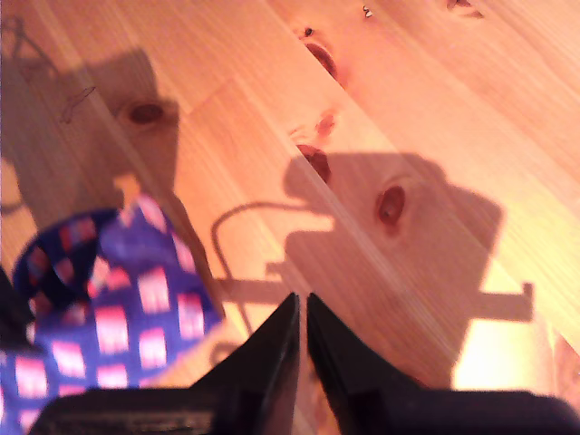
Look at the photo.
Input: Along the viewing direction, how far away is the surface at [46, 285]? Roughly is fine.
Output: 0.25m
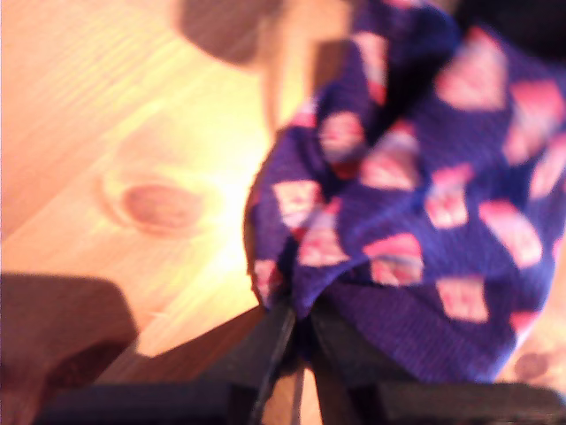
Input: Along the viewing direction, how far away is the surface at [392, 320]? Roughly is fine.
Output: 0.12m
